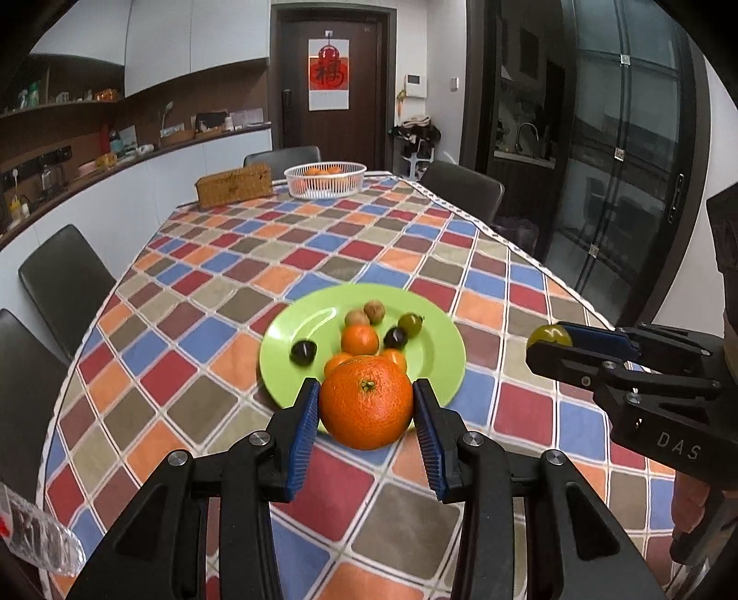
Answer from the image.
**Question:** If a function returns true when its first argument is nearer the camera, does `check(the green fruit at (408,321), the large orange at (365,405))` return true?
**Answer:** No

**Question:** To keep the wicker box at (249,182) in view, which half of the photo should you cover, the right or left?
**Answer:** Right

